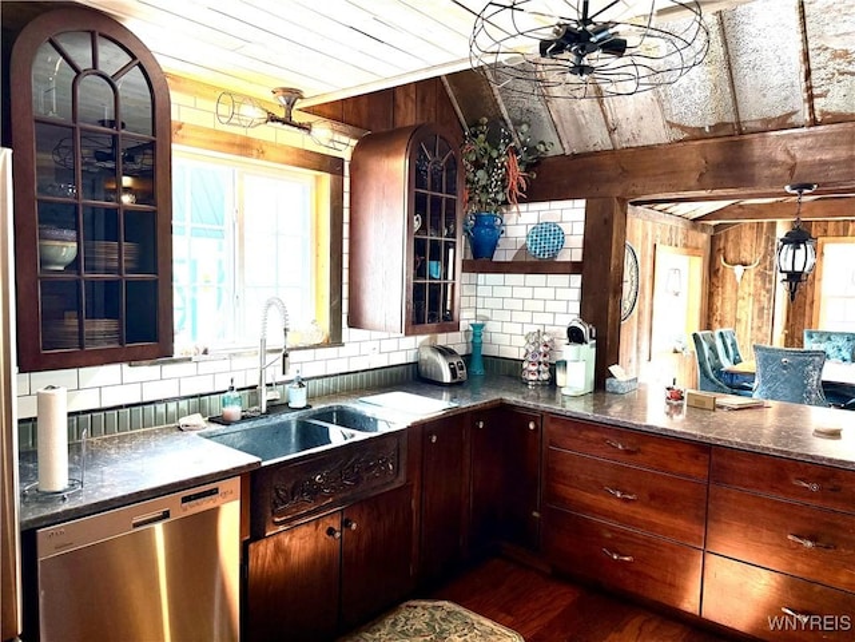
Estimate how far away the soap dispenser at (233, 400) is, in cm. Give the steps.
Edge pixels: (231, 377), (233, 422)
Physical span ≈ 19.3 cm
Span in pixels = sqrt((233 - 231)^2 + (422 - 377)^2) = 45 px
Focal length ≈ 600 px
Distance from the camera = focal length * physical span / span in pixels = 600 * 19.3 / 45 = 257.3 cm
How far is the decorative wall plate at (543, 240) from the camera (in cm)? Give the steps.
Edge pixels: (525, 240), (565, 240)
Physical span ≈ 23.9 cm
Span in pixels = 565 - 525 = 40 px
Distance from the camera = focal length * physical span / span in pixels = 600 * 23.9 / 40 = 358.5 cm
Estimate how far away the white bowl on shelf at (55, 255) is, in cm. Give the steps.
Edge pixels: (39, 254), (77, 254)
Physical span ≈ 11.6 cm
Span in pixels = 77 - 39 = 38 px
Distance from the camera = focal length * physical span / span in pixels = 600 * 11.6 / 38 = 183.2 cm
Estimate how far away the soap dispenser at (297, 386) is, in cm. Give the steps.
Edge pixels: (297, 368), (297, 409)
Physical span ≈ 19.1 cm
Span in pixels = 409 - 368 = 41 px
Distance from the camera = focal length * physical span / span in pixels = 600 * 19.1 / 41 = 279.5 cm
